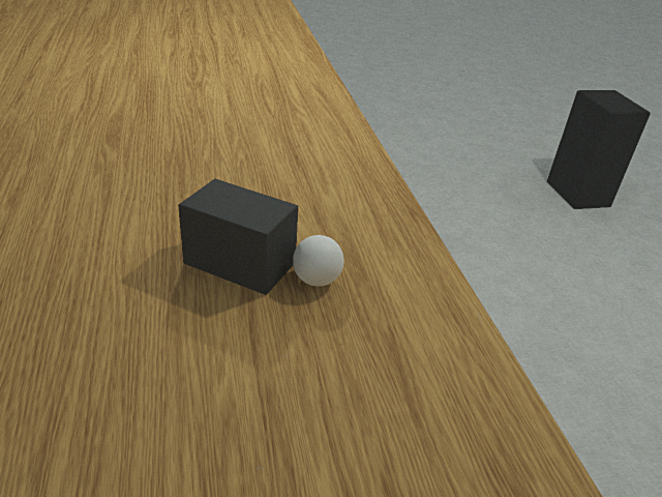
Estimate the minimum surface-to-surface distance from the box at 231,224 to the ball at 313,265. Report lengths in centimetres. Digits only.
0.6
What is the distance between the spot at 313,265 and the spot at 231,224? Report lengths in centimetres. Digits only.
7.3
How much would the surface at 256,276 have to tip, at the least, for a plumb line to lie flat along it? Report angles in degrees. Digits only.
0
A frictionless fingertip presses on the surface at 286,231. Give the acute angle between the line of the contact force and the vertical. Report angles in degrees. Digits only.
90
